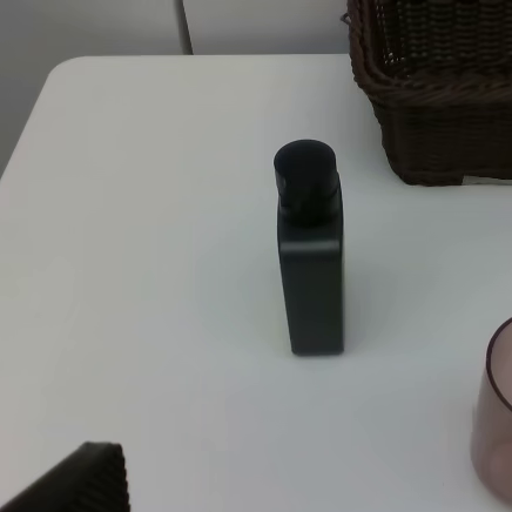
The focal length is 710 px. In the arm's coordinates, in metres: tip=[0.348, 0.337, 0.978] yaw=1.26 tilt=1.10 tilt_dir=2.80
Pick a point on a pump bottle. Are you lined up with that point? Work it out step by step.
Pump bottle: at (308, 264)
Where the gripper would land if lowered straight down: below the image
Offset right in the image: about -0.007 m
Offset up in the image: about 0.183 m
Image right, in the arm's axes = (cos(yaw), sin(yaw)) = (cos(1.26), sin(1.26)) = (0.306, 0.952)
Image up, in the arm's axes = (-sin(yaw), cos(yaw)) = (-0.952, 0.306)
Move = offset right * image right + offset up * image up = -0.007 * (0.306, 0.952) + 0.183 * (-0.952, 0.306) = (-0.176, 0.049) m
Target = tip + move = (0.348, 0.337) + (-0.176, 0.049) = (0.172, 0.386) m
Length of the move = sqrt((-0.176)^2 + 0.049^2) = 0.183 m
Lined up (within 0.02 m)? 0.183 >= 0.02, so no
